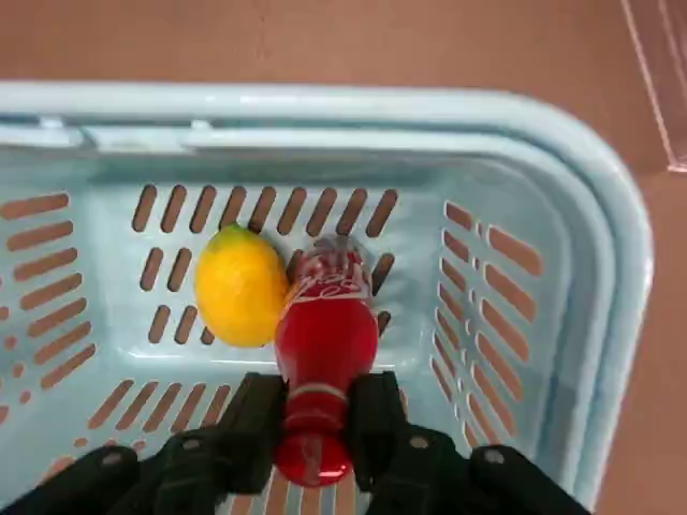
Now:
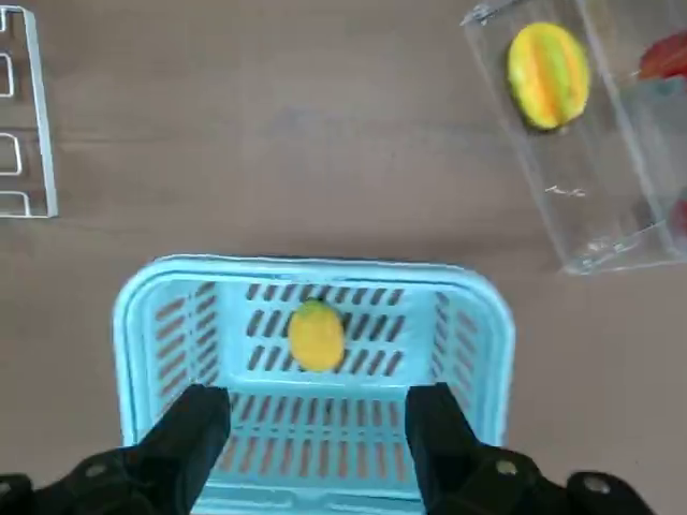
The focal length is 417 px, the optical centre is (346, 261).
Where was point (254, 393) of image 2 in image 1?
[156, 379]
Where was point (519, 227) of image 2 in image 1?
[592, 96]
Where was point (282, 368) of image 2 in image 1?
[203, 340]
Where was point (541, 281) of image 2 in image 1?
hidden
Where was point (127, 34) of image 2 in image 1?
out of view
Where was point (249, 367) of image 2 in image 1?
[151, 339]
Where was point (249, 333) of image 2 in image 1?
[145, 285]
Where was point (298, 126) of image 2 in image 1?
out of view
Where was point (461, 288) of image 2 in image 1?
[524, 141]
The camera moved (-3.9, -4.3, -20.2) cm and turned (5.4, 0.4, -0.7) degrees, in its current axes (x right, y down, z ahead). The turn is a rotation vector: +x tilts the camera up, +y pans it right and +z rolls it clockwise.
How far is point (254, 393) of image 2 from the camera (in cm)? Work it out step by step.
Match in image 1: (156, 379)
Lens distortion: small
Without the rotation = (156, 379) rotated by (-5.4, -0.4, 0.7) degrees = (145, 421)
Parallax in x = 145 − 254 = -109 px
Pixels from centre = 145 − 346 = -201 px
Depth = (focal length × move right − pixels from centre × move ahead) ÷ parallax = (417 × (-3.9) − (-201) × (-20.2)) ÷ (-109) = (-1626.3 − 4060.2) ÷ (-109) = -5686.5 ÷ (-109) = 52.2 cm
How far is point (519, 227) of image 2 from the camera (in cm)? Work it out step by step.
Match in image 1: (592, 96)
Lens distortion: small
Without the rotation = (592, 96) rotated by (-5.4, -0.4, 0.7) degrees = (582, 143)
Parallax in y = 143 − 227 = -84 px
Pixels from centre = 143 − 261 = -118 px
Depth = (focal length × move down − pixels from centre × move ahead) ÷ parallax = (417 × (-4.3) − (-118) × (-20.2)) ÷ (-84) = (-1793.1 − 2383.6) ÷ (-84) = -4176.7 ÷ (-84) = 49.7 cm
